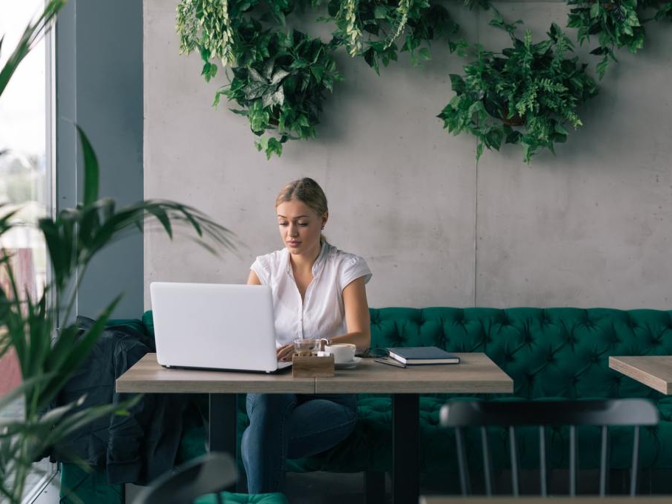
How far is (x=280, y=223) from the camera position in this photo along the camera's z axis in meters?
2.71

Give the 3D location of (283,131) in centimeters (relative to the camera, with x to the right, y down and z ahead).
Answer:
(-23, -53, 338)

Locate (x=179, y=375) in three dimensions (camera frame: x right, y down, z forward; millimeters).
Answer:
(-426, 336, 2080)

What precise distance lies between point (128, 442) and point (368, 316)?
928 mm

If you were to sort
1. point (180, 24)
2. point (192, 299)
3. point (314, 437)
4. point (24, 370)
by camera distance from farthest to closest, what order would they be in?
1. point (180, 24)
2. point (314, 437)
3. point (192, 299)
4. point (24, 370)

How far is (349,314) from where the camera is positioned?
2.64 metres

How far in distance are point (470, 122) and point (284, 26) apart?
0.92 metres

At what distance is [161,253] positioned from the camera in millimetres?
3458

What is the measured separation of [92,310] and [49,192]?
0.56 m

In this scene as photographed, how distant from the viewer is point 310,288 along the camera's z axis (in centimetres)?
272

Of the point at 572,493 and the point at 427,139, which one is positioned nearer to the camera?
the point at 572,493

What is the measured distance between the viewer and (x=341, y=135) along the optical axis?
136 inches

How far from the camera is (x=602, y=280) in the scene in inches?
139

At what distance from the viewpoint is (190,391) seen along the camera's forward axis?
2.01m

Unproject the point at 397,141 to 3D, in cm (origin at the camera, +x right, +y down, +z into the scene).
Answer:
(28, -50, 347)

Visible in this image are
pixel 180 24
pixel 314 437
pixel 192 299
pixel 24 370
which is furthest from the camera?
pixel 180 24

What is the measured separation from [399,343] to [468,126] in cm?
99

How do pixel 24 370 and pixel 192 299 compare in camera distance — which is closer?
pixel 24 370

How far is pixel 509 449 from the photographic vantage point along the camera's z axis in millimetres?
2682

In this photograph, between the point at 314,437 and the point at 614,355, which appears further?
the point at 614,355

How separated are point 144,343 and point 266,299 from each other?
3.75ft

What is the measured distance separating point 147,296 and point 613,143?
224 cm

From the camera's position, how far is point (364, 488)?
311cm
